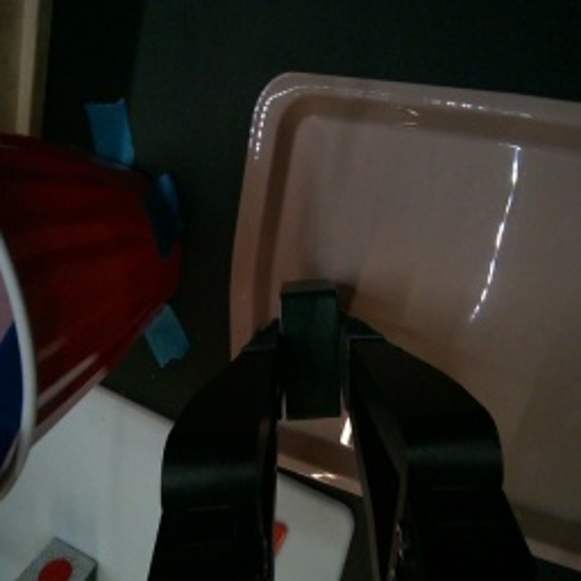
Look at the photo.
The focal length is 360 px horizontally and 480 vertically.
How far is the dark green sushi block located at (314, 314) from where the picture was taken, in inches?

5.1

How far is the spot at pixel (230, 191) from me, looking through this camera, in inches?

7.2

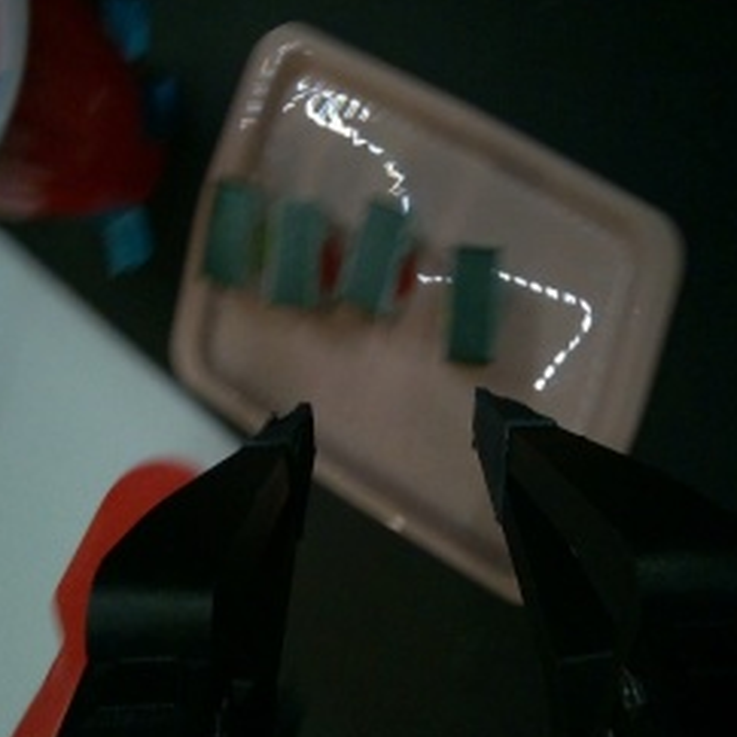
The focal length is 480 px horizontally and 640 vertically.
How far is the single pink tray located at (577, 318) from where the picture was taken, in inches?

8.7

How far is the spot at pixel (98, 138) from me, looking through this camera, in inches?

8.1

